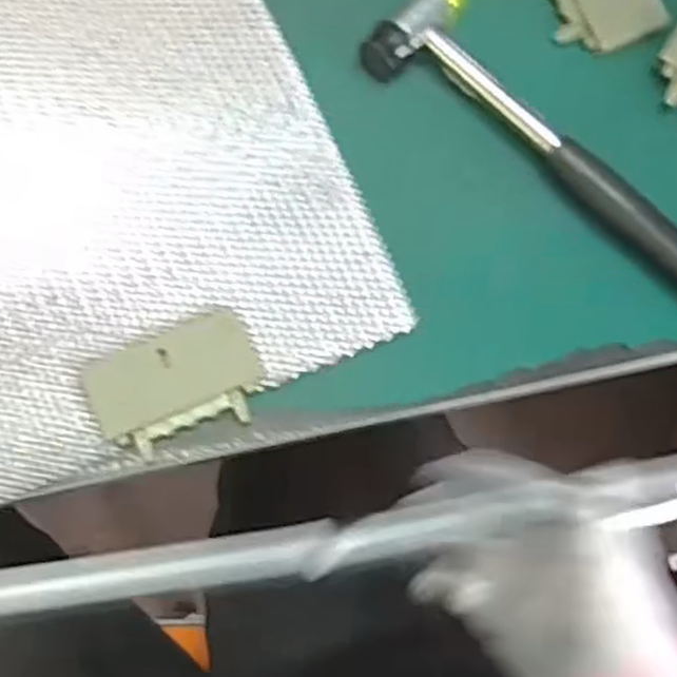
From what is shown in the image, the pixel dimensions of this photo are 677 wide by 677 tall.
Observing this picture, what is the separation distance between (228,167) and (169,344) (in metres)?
0.121

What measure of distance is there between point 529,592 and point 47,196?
315 millimetres

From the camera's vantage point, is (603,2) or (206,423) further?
(603,2)

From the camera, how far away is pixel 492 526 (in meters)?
0.353

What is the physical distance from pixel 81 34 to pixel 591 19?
0.272 metres

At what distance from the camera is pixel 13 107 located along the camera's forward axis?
0.448 metres

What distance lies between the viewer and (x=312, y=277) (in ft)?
1.436

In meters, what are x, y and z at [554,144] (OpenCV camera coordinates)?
(0.105, -0.094, 0.457)

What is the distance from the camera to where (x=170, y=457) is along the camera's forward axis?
41.4 centimetres

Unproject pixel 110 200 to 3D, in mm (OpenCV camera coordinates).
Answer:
(-123, -71, 441)

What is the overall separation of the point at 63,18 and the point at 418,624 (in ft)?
1.328

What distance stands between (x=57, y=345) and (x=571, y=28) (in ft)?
1.055

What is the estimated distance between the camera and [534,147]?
464mm

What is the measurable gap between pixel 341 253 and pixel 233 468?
29.0 cm

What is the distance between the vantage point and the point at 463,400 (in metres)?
0.433

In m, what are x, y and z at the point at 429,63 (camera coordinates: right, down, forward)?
(0.044, -0.142, 0.478)

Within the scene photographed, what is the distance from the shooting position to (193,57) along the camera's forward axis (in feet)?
1.530

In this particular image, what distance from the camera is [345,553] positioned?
338 mm

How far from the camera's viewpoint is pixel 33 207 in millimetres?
436
